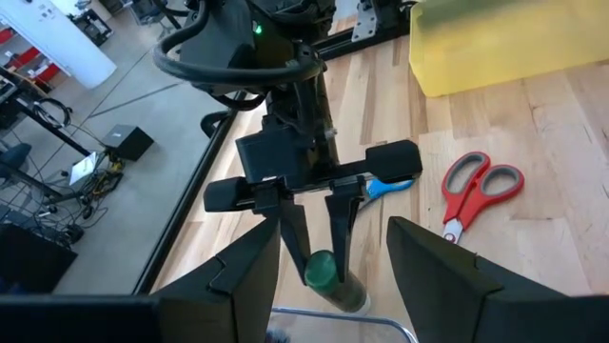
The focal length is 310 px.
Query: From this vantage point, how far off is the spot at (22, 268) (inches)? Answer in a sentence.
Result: The spot at (22, 268) lies at roughly 84.8 in from the camera.
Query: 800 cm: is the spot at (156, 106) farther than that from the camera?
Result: no
